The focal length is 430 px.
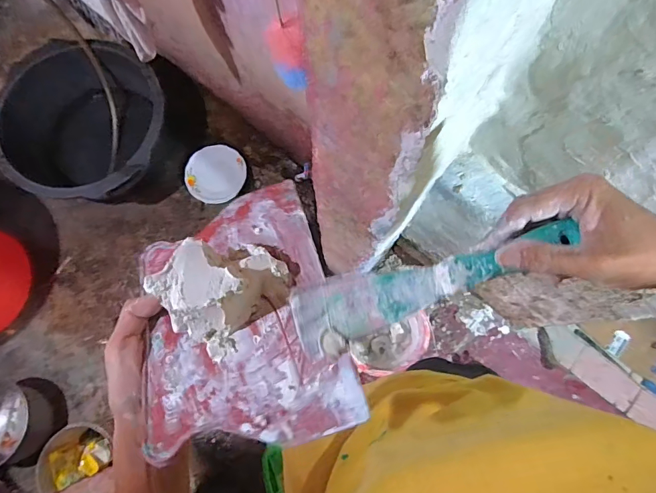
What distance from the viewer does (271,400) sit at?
0.27 m

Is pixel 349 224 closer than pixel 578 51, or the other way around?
pixel 578 51

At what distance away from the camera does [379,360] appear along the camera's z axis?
1.32 metres

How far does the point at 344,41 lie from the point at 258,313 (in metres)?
0.21

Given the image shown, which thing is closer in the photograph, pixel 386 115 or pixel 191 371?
pixel 191 371

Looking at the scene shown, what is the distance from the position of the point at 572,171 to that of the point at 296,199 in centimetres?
45.7

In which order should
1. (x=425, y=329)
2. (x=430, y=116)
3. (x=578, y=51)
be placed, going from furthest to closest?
(x=425, y=329) → (x=578, y=51) → (x=430, y=116)

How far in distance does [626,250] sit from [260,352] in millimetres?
240

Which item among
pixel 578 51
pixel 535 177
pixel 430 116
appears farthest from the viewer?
pixel 535 177

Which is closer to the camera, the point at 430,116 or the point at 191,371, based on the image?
the point at 191,371

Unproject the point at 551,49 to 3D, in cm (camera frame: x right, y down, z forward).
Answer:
(25.0, -22.1, 48.2)

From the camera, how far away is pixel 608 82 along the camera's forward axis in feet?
1.53

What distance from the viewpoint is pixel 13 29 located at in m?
1.78

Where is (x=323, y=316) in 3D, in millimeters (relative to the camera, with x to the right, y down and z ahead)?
(-3, 47, 291)

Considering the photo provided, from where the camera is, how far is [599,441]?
254 mm

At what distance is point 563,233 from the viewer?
290mm

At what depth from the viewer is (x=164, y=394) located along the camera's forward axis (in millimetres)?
292

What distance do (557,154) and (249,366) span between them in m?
0.54

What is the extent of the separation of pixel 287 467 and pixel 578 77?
0.58 metres

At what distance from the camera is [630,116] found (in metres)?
0.48

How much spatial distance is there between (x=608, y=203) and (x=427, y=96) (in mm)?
138

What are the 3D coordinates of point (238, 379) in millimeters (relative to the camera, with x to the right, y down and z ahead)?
(-59, 88, 284)

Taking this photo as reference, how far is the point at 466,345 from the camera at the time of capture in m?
1.38
